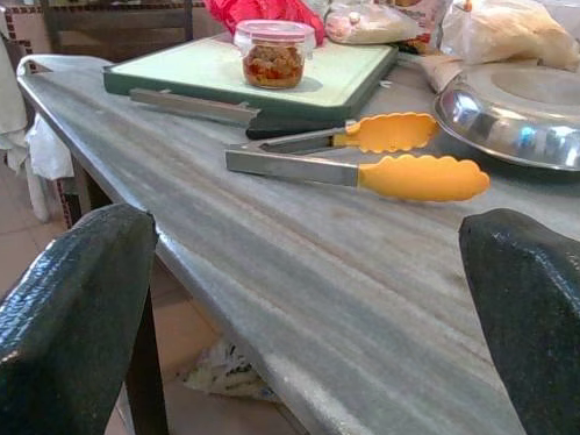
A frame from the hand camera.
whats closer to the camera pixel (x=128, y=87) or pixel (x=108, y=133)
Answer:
pixel (x=108, y=133)
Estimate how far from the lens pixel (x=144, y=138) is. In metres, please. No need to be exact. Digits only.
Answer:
0.42
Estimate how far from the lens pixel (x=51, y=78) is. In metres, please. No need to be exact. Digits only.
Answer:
0.56
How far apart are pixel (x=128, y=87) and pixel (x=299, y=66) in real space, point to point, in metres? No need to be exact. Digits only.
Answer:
0.19
